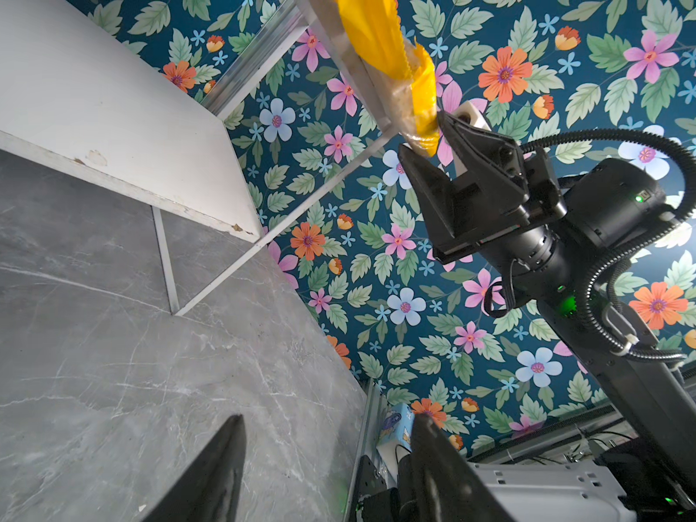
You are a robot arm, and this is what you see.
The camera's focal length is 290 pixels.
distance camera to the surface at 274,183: 70.2 cm
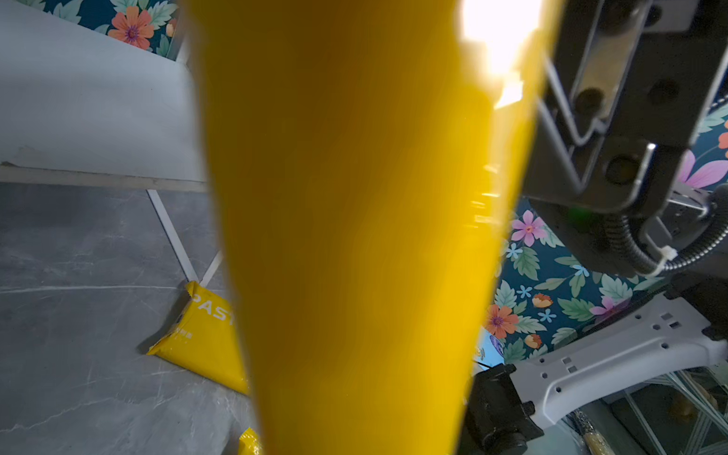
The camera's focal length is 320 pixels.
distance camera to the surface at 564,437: 69.3 cm
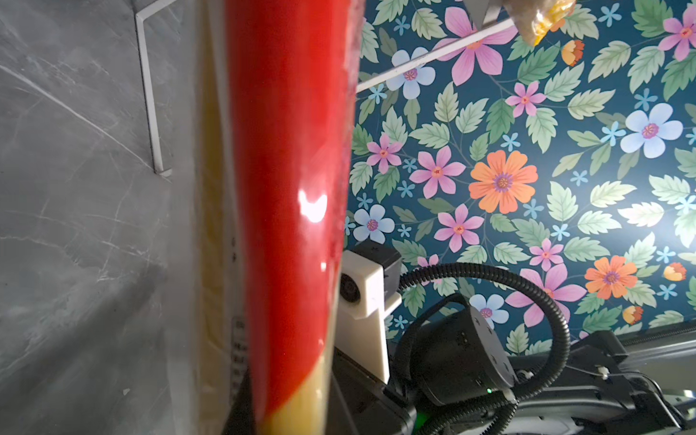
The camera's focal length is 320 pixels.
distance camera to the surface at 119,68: 28.6 cm
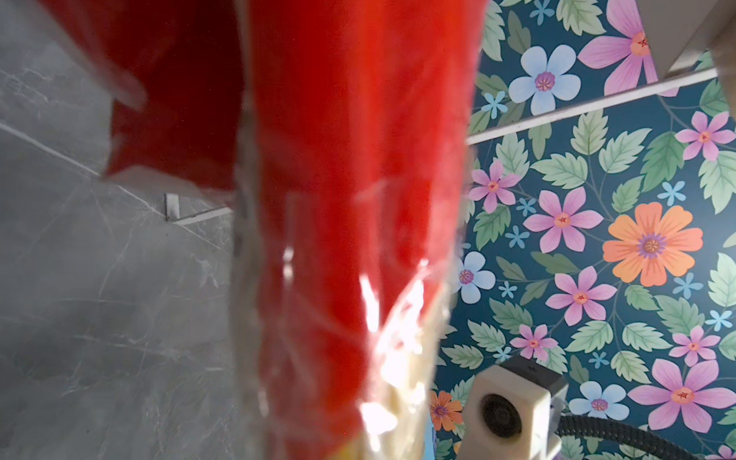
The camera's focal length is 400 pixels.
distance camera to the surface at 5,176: 19.7 cm
